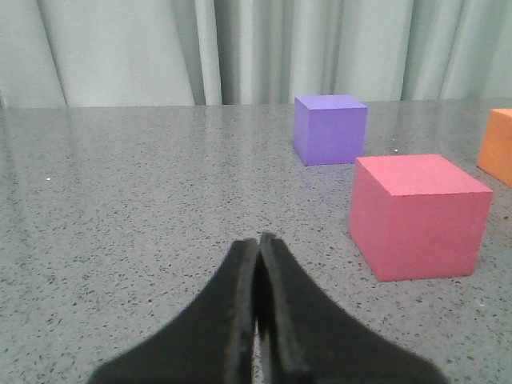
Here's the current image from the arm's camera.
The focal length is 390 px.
The cube at [418, 216] width? Tell me briefly.
roughly 3.4 inches
farther from camera: the orange block or the cube at [418, 216]? Tell me briefly.
Looks like the orange block.
Quick check: how far is the orange block at [494, 158] from the cube at [418, 216]? Tell me briefly.
Looks like 8.3 inches.
